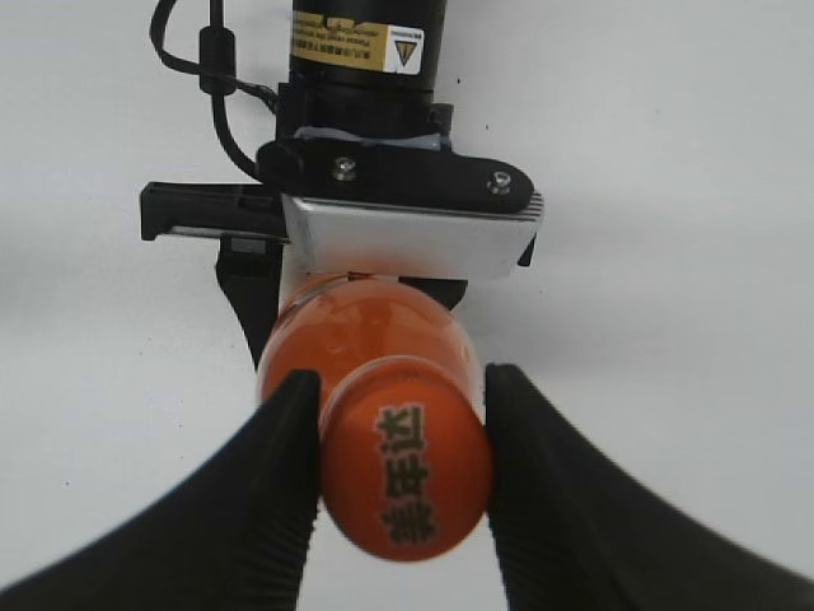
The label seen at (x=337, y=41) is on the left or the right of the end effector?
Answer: The answer is left.
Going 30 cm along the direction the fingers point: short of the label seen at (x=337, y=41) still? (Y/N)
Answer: N
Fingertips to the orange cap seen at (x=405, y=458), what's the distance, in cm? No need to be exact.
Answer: That's about 2 cm.
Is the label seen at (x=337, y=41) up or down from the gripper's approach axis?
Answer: You'd move up.
